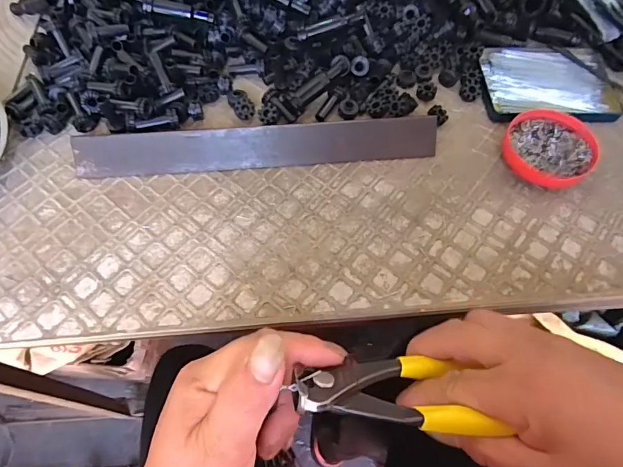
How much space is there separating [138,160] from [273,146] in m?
0.119

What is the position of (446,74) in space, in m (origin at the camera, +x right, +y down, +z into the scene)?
(0.137, -0.162, 0.424)

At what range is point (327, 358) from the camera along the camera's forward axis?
20.9cm

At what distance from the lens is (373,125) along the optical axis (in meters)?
0.381

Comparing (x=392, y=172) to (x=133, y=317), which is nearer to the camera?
(x=133, y=317)

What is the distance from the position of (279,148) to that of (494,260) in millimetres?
205

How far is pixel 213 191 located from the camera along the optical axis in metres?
0.364

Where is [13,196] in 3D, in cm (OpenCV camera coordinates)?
(-25.6, -3.2, 35.9)

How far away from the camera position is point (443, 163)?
385 mm

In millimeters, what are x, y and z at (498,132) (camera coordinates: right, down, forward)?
(182, -98, 406)

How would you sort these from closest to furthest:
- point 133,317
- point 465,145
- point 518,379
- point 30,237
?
point 518,379 < point 133,317 < point 30,237 < point 465,145

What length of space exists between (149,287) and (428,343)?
0.209m

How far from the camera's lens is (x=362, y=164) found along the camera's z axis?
381mm

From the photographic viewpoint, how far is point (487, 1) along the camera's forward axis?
44.6 cm

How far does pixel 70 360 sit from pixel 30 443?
0.327 metres

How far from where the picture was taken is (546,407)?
0.182 metres

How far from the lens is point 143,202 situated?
358mm

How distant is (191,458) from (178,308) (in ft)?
0.469

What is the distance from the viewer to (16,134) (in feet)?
1.281

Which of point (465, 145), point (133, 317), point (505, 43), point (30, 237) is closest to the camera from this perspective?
point (133, 317)

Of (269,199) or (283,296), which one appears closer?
(283,296)

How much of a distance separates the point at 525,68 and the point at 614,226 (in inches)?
7.69

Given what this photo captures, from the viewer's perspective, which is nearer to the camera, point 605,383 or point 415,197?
point 605,383
